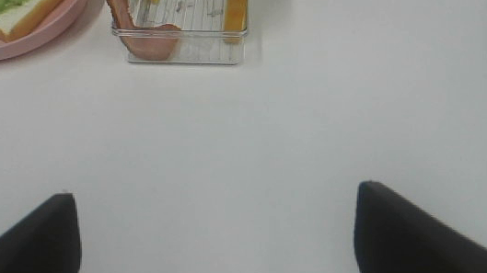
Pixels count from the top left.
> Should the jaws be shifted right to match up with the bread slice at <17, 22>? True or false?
False
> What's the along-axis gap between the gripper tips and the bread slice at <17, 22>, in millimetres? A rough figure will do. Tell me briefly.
380 mm from the fingertips.
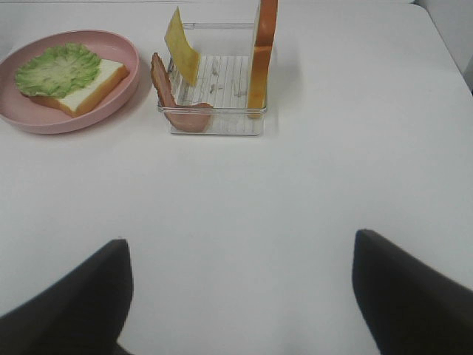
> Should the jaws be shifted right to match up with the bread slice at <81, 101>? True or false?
False
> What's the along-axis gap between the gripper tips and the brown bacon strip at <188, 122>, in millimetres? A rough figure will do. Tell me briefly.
348 mm from the fingertips.
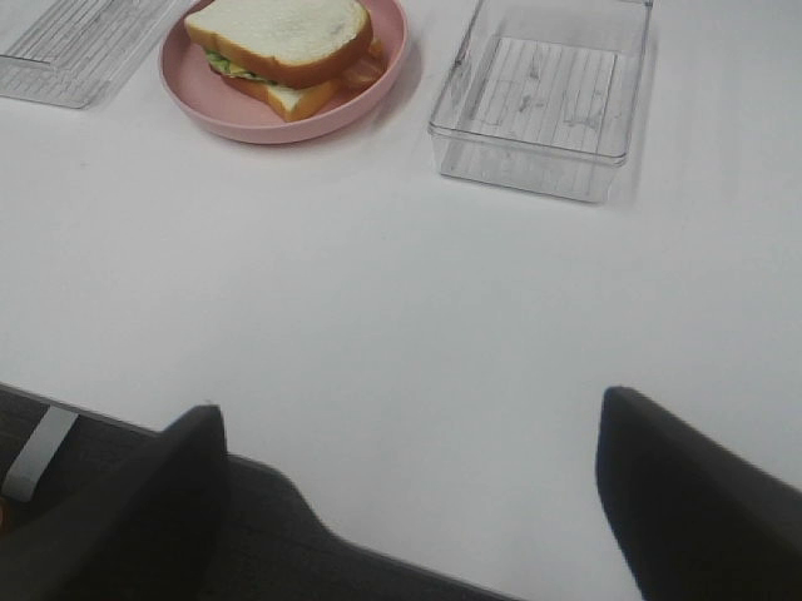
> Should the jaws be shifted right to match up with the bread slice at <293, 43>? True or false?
False
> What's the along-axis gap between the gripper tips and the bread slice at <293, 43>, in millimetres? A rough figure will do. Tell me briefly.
406 mm from the fingertips.
